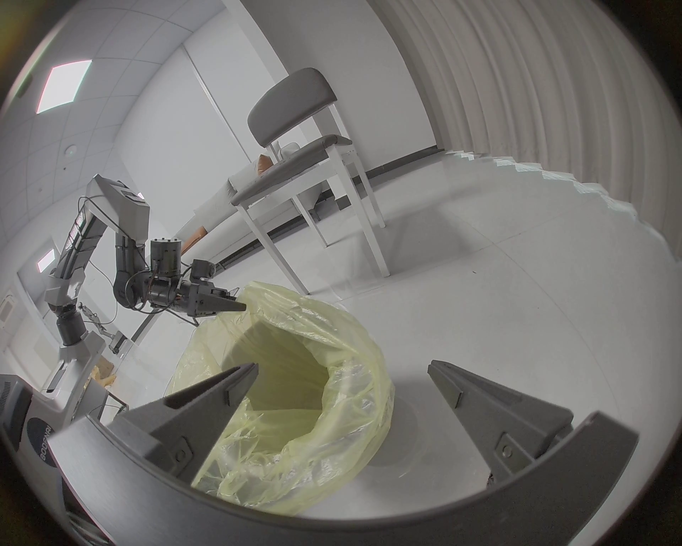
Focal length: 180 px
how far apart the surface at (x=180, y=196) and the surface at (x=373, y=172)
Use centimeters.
It comes to 265 centimeters.
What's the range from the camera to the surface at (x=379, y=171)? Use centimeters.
Estimated at 190 centimeters.
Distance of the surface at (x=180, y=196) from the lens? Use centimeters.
196 centimeters.
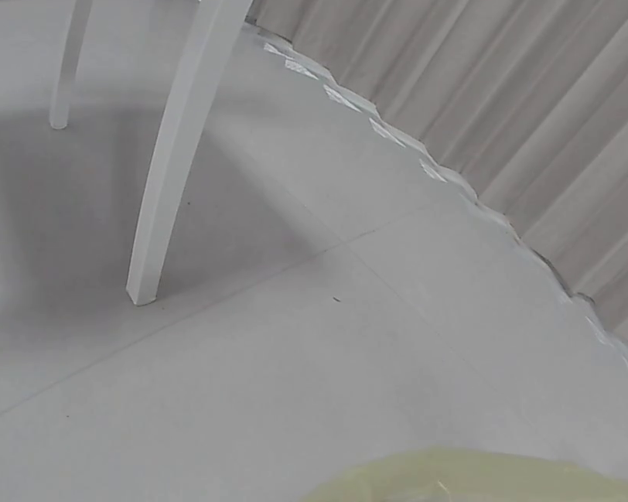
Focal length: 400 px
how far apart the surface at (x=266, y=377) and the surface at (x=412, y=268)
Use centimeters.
It comes to 41 centimeters.
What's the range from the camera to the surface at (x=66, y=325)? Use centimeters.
Estimated at 37 centimeters.
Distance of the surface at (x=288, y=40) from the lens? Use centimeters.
148 centimeters.
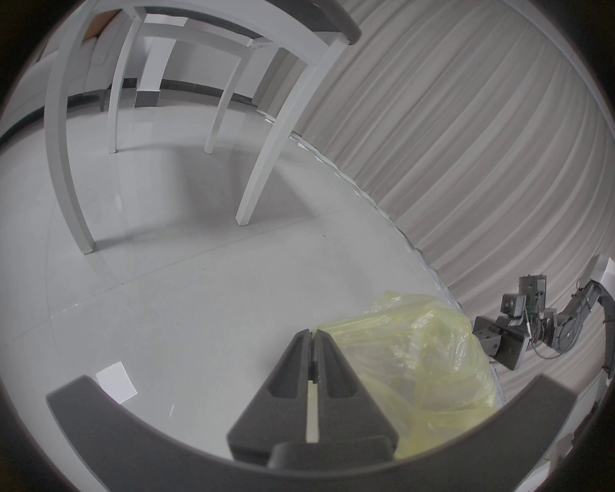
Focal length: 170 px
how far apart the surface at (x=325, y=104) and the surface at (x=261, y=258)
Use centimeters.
It comes to 143 centimeters.
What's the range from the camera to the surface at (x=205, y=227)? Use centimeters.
Estimated at 33 centimeters.
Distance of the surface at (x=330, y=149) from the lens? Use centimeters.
123 centimeters.
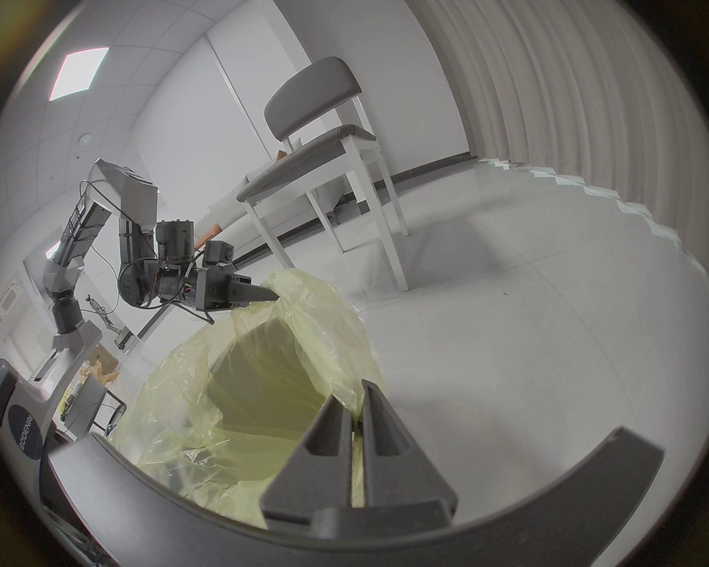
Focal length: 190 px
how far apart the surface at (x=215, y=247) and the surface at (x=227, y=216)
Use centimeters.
It comes to 219 centimeters.
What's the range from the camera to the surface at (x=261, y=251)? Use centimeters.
Estimated at 179 centimeters.
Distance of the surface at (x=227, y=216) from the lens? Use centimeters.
186 centimeters.
